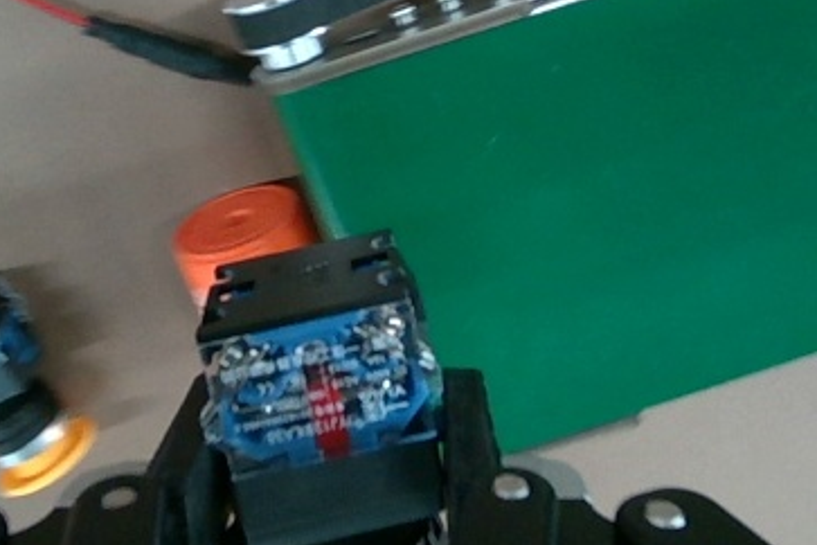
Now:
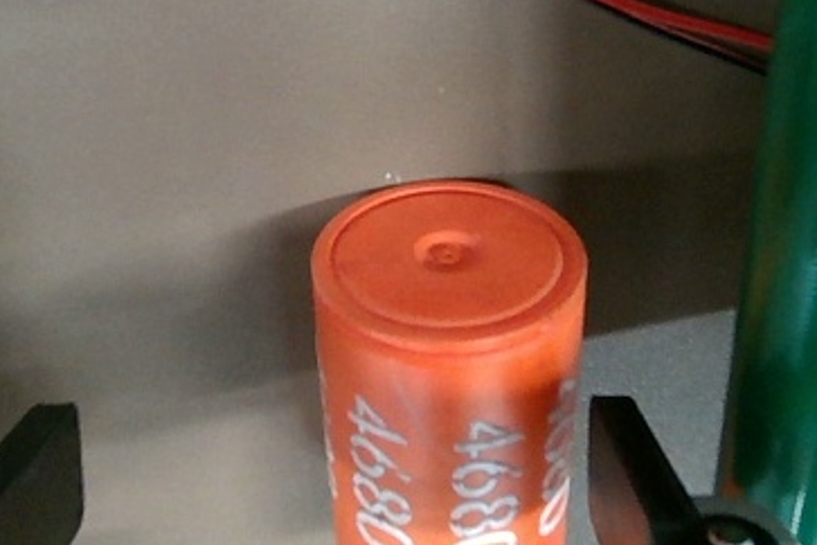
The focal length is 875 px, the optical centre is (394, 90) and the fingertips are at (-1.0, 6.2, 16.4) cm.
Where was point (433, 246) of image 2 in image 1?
[230, 217]
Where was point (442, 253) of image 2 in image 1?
[233, 219]
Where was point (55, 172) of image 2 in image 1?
[67, 212]
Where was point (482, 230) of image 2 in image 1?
[253, 206]
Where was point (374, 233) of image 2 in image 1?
[205, 217]
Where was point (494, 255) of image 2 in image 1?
[253, 216]
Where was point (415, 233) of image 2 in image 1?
[224, 213]
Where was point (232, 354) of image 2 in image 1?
[170, 291]
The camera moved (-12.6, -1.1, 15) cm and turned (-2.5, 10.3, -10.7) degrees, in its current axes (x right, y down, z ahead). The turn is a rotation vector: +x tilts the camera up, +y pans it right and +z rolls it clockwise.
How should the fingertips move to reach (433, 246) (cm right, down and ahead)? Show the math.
Same point in image 1: (230, 217)
Lens distortion: small
With the camera's turn undone = (230, 217) rotated by (2.5, -10.3, 10.7) degrees = (43, 135)
Shift in x = 43 - 433 = -390 px
Pixels from centre = 43 - 394 = -351 px
Depth = (focal length * move right - pixels from centre * move ahead) / shift = (875 * (-12.6) - (-351) * 15) / (-390) = (-11025 - (-5265)) / (-390) = -5760 / (-390) = 14.8 cm
Right of the camera = (x - centre x) * depth / focal length = (433 - 394) * 14.8 / 875 = 0.7 cm
Down from the camera = (y - centre y) * depth / focal length = (246 - 90) * 14.8 / 875 = 2.6 cm
Offset = (right, down, depth) - fingertips = (0.7, 2.6, 14.8) - (-1.0, 6.2, 16.4) = (1.7, -3.6, -1.6) cm
If I closed now, would that point be between the fingertips? no
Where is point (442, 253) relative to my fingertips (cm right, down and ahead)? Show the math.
Same point in image 1: (233, 219)
Lens distortion: small
With the camera's turn undone = (233, 219) rotated by (2.5, -10.3, 10.7) degrees = (46, 137)
Shift in x = 46 - 442 = -396 px
Pixels from centre = 46 - 394 = -348 px
Depth = (focal length * move right - pixels from centre * move ahead) / shift = (875 * (-12.6) - (-348) * 15) / (-396) = (-11025 - (-5220)) / (-396) = -5805 / (-396) = 14.7 cm
Right of the camera = (x - centre x) * depth / focal length = (442 - 394) * 14.7 / 875 = 0.8 cm
Down from the camera = (y - centre y) * depth / focal length = (253 - 90) * 14.7 / 875 = 2.7 cm
Offset = (right, down, depth) - fingertips = (0.8, 2.7, 14.7) - (-1.0, 6.2, 16.4) = (1.8, -3.5, -1.7) cm
If I closed now, would that point be between the fingertips? no
